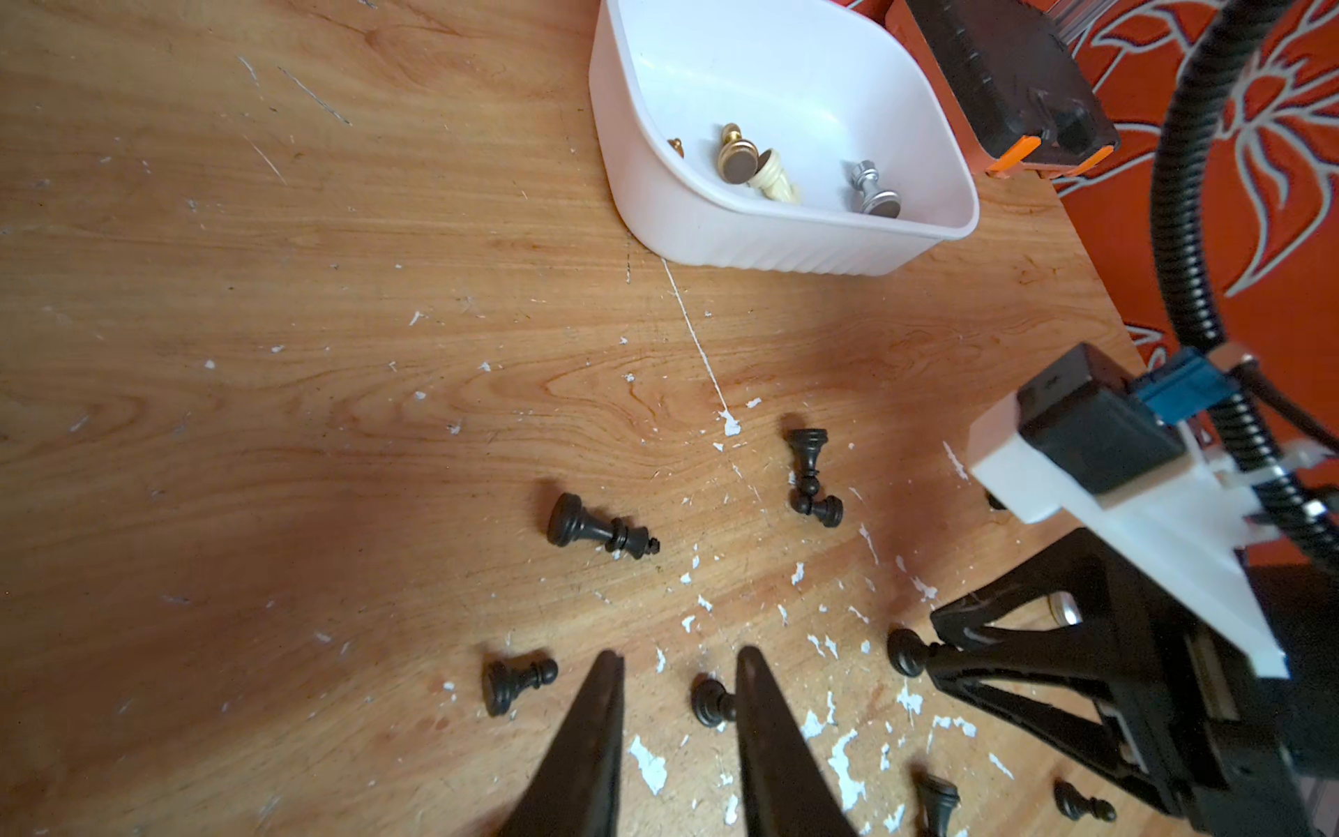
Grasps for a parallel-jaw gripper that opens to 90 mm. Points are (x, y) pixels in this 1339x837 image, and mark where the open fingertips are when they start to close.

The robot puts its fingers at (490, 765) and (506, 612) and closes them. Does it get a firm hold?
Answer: Yes

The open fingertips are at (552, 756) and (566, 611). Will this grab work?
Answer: No

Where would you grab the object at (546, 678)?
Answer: [[500, 763], [501, 611]]

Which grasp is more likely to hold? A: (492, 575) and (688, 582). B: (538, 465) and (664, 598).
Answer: B

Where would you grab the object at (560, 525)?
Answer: [[597, 580], [609, 492]]

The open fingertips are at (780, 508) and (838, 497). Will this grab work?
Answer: No

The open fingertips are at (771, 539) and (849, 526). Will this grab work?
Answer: No

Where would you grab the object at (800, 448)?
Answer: [[752, 456], [836, 439]]

